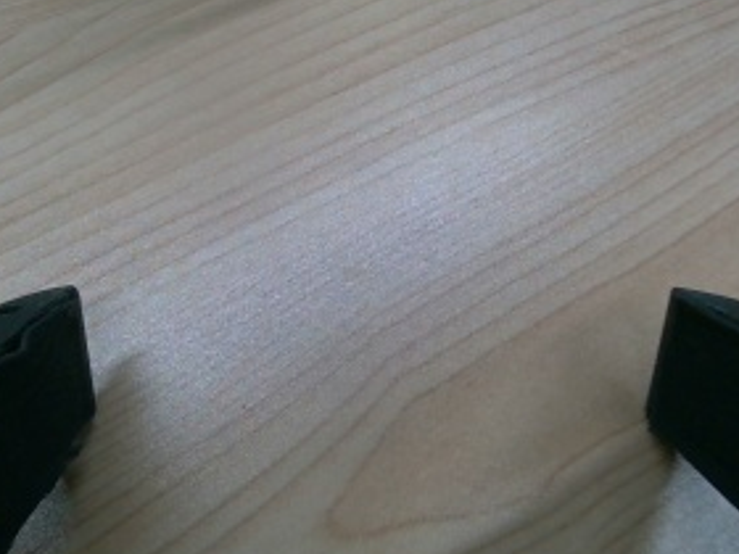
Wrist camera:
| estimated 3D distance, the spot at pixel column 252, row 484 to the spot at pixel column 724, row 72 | 137 mm |
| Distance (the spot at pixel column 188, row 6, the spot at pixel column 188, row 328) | 84 mm |
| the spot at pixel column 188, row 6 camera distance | 136 mm |
